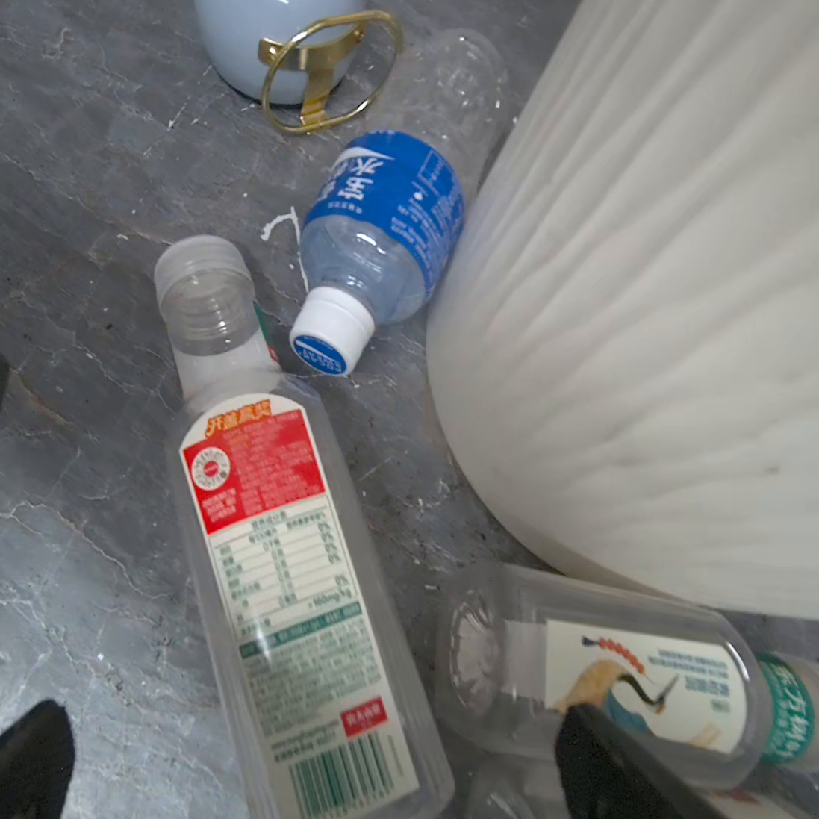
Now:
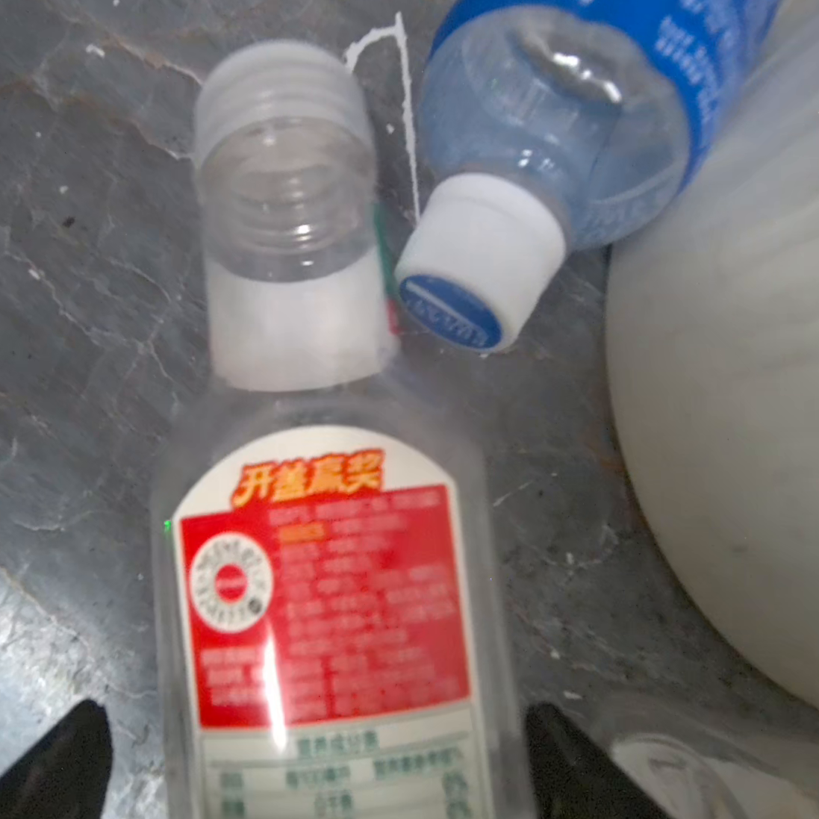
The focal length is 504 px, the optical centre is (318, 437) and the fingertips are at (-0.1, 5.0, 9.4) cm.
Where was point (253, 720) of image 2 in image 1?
[231, 521]
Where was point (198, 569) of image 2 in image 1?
[195, 467]
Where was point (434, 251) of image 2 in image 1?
[306, 323]
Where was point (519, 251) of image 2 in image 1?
[348, 322]
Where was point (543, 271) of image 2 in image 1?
[364, 332]
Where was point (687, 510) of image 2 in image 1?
[474, 459]
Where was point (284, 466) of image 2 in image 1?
[226, 415]
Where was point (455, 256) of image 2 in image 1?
[317, 326]
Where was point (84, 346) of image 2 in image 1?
[119, 393]
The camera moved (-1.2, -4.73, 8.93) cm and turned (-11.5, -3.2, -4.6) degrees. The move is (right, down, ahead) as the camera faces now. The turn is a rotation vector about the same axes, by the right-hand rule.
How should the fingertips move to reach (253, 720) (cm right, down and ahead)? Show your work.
Match in image 1: (231, 521)
Lens distortion: small
With the camera's turn undone = (231, 521) rotated by (11.5, 3.2, 4.6) degrees = (258, 413)
Parallax in y = 413 - 720 = -307 px
Pixels from centre = 413 - 437 = -24 px
Depth = (focal length * move down - pixels from centre * move ahead) / parallax = (504 * (-4.73) - (-24) * 8.93) / (-307) = (-2383.92 - (-214.32)) / (-307) = -2169.6 / (-307) = 7.1 cm
Right of the camera ~ -0.9 cm
Down from the camera ~ 3.7 cm
Offset = (right, down, depth) - fingertips = (-0.9, 3.7, 7.1) - (-0.1, 5.0, 9.4) = (-0.8, -1.3, -2.3) cm
Would the fingertips close on that exact spot? no
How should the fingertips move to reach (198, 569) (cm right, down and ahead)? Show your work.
Match in image 1: (195, 467)
Lens distortion: small
With the camera's turn undone = (195, 467) rotated by (11.5, 3.2, 4.6) degrees = (226, 357)
Parallax in y = 357 - 569 = -212 px
Pixels from centre = 357 - 437 = -80 px
Depth = (focal length * move down - pixels from centre * move ahead) / parallax = (504 * (-4.73) - (-80) * 8.93) / (-212) = (-2383.92 - (-714.4)) / (-212) = -1669.52 / (-212) = 7.9 cm
Right of the camera ~ -1.9 cm
Down from the camera ~ 1.9 cm
Offset = (right, down, depth) - fingertips = (-1.9, 1.9, 7.9) - (-0.1, 5.0, 9.4) = (-1.8, -3.1, -1.5) cm
Would the fingertips close on that exact spot? no
